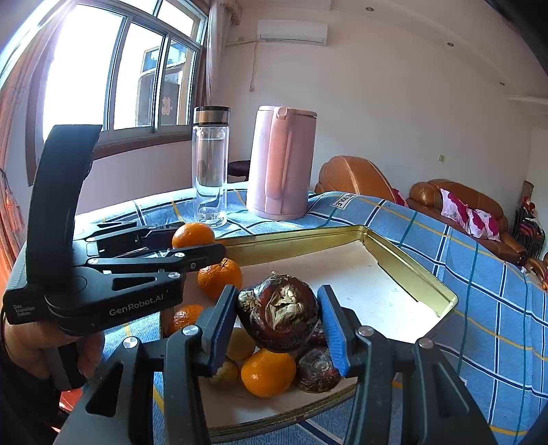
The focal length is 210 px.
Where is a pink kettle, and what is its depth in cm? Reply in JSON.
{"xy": [282, 152], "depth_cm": 31.8}
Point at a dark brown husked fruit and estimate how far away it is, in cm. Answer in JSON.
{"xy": [276, 311], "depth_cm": 9.7}
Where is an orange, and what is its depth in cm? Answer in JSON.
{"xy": [267, 374], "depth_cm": 11.4}
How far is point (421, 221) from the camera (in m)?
0.350
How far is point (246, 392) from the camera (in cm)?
12.4
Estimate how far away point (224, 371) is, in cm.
12.0
